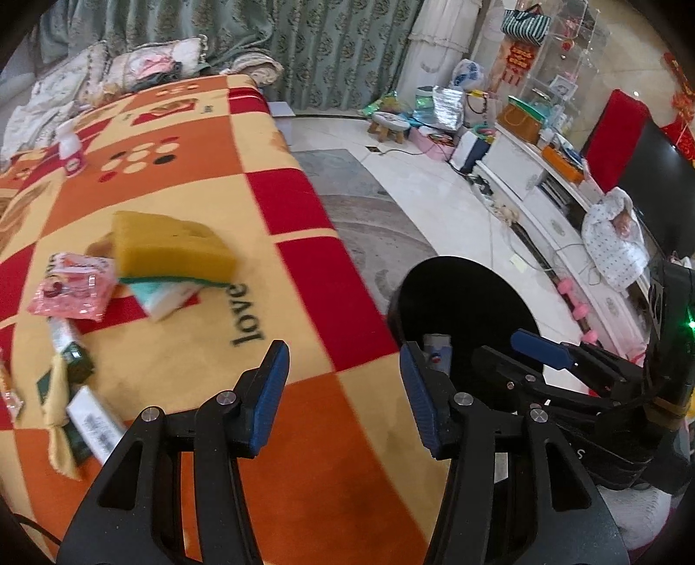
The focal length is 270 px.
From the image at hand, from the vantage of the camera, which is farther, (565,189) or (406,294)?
(565,189)

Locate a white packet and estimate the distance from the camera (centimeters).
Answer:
(167, 300), 17.1 centimeters

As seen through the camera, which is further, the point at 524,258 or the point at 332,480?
the point at 524,258

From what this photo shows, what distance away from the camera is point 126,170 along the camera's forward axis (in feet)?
0.92

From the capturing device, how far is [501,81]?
4.297 ft

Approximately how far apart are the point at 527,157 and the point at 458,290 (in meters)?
1.39

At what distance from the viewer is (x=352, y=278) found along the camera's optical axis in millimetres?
244

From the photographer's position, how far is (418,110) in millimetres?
1683

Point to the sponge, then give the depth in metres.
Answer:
(170, 248), 0.145 metres

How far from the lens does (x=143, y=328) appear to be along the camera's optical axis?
6.68 inches

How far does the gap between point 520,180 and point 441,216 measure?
63.1 cm

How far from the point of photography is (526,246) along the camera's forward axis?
1.26m

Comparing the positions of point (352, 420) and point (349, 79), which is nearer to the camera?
point (352, 420)

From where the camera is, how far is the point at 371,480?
14.3 centimetres

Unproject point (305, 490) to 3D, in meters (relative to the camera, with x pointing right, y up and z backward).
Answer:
(-0.025, -0.132, -0.133)

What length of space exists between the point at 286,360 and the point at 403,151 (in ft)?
5.87

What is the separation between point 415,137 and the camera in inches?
65.71

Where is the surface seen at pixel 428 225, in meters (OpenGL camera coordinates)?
(0.374, 0.260, -1.135)

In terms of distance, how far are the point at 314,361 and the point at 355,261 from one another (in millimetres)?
737
